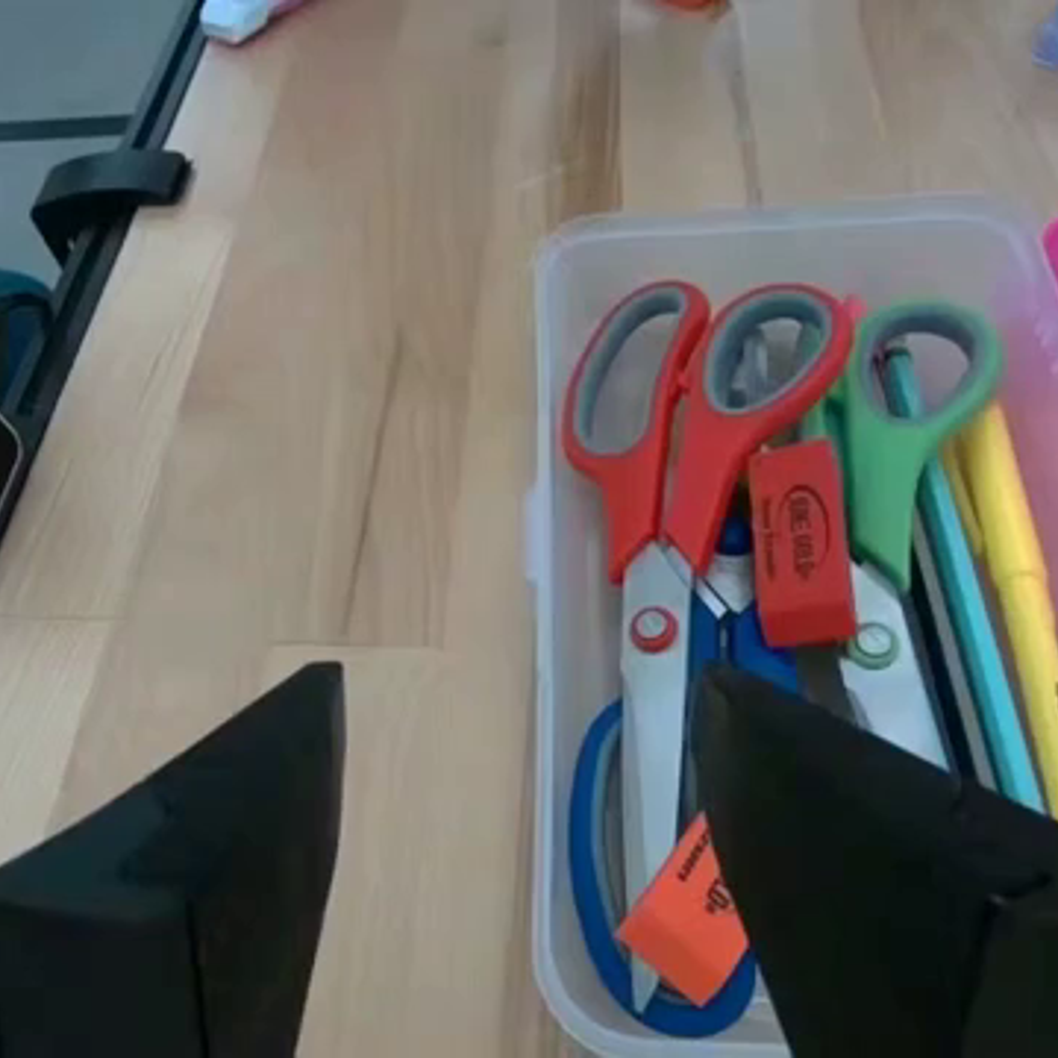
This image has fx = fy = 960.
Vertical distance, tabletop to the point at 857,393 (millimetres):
22
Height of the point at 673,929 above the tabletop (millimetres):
26
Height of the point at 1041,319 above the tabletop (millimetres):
31
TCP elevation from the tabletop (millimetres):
118
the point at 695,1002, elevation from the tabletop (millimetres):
21
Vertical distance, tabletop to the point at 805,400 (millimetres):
26
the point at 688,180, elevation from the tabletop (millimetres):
0
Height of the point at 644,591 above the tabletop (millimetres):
18
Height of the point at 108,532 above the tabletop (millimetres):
0
